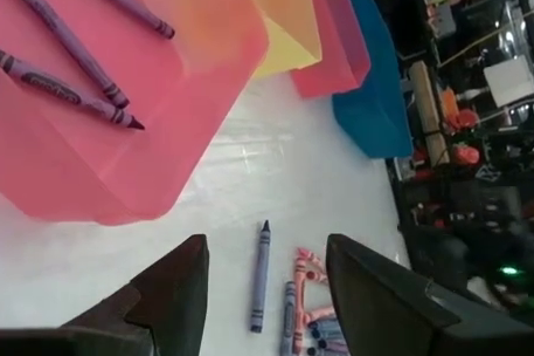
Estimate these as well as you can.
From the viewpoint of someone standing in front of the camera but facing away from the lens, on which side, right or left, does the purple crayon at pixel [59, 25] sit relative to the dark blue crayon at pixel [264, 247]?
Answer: Left
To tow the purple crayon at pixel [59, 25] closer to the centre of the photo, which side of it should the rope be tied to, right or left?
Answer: Right
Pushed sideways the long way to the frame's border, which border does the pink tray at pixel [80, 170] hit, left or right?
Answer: Right
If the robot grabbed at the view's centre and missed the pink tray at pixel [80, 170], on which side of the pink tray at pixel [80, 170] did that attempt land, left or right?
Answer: Right
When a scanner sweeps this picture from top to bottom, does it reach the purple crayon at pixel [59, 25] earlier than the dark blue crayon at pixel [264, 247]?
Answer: Yes
